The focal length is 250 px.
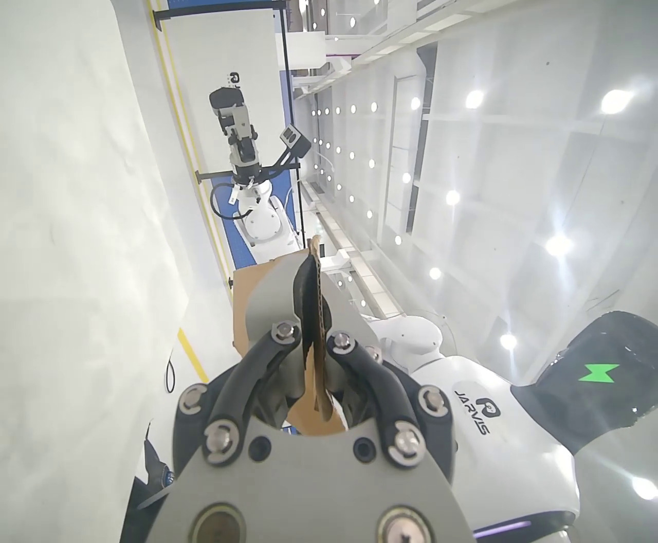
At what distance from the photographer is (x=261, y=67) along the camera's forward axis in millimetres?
2323

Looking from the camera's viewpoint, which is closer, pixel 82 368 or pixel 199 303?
pixel 82 368

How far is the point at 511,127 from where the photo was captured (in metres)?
3.290

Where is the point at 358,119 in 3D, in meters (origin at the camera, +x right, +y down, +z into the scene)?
(1.206, -4.263, 6.579)

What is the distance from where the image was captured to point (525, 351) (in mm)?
3675

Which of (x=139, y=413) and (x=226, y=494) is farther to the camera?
(x=139, y=413)

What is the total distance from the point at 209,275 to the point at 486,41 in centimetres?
507.7

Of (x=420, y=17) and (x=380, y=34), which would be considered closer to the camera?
(x=420, y=17)

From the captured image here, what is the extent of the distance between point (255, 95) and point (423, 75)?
12.703ft

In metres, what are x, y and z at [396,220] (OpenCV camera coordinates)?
(2.056, -1.378, 6.123)

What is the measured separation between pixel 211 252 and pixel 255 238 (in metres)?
2.645

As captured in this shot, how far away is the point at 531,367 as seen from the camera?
11.862ft

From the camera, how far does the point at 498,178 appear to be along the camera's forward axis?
362.0 cm

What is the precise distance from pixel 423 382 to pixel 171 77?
3.226m

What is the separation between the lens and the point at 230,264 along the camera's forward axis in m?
3.597

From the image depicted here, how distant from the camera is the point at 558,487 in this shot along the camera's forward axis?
286mm

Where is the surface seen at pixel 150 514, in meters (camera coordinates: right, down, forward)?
(-0.414, 0.603, 0.562)

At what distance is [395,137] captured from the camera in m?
5.518

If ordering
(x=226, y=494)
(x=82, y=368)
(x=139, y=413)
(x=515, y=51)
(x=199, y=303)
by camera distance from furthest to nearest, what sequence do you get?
(x=515, y=51) → (x=199, y=303) → (x=139, y=413) → (x=82, y=368) → (x=226, y=494)

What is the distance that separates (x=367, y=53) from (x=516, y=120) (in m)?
3.385

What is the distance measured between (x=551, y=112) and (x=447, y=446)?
4.518m

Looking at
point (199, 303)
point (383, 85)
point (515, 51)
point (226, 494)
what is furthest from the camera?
point (383, 85)

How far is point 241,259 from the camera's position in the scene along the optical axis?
3.522 meters
